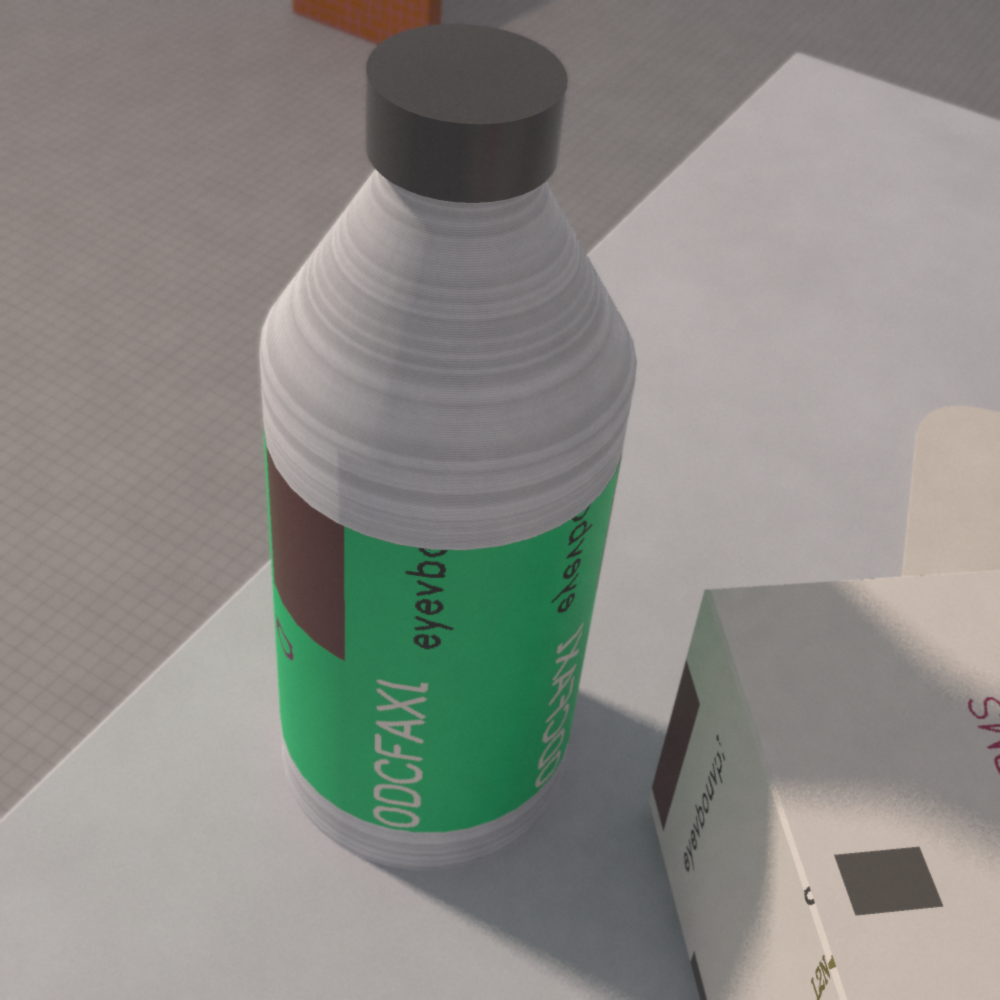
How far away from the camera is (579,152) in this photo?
2107 mm

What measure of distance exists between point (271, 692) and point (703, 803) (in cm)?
11.2

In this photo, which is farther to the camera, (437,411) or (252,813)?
(252,813)

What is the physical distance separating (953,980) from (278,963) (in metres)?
0.138

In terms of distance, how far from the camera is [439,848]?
301 mm

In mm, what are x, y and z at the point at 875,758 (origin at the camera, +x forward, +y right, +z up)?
(244, 65, -45)

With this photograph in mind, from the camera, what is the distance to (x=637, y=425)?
41.6 cm

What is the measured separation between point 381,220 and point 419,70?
0.023m

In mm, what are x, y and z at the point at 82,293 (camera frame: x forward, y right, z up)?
(1781, -526, 260)

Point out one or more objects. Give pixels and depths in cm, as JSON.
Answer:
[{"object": "bottle", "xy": [441, 462], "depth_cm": 22.3}]

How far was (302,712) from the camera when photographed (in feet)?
0.941

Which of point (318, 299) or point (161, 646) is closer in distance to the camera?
point (318, 299)

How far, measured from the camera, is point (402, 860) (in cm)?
30.5

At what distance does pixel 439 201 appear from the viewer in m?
0.211

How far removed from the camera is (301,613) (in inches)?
10.39

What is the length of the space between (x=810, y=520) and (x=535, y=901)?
0.143 metres

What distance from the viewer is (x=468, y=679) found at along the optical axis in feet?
0.856

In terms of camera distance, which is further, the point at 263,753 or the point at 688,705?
the point at 263,753
